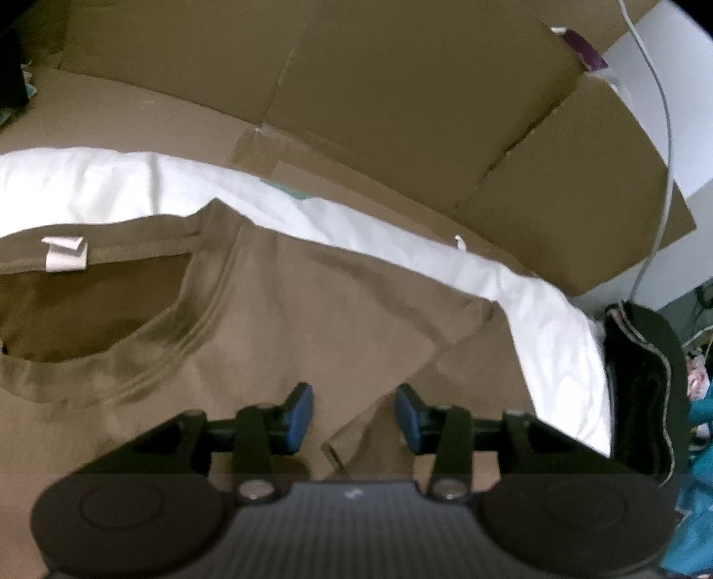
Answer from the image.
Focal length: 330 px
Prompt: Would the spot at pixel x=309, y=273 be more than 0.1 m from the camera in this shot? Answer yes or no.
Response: yes

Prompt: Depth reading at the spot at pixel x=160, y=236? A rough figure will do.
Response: 0.15 m

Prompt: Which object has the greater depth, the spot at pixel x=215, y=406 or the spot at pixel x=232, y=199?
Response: the spot at pixel x=232, y=199

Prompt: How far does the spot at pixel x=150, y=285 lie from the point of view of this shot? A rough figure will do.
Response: 0.14 m

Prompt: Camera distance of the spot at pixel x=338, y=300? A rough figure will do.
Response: 0.19 m

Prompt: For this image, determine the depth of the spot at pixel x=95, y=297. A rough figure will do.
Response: 0.12 m

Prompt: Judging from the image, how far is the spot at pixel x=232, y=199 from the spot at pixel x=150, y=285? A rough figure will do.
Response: 0.08 m

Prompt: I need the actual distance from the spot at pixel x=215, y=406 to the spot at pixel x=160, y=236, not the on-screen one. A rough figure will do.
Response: 0.09 m

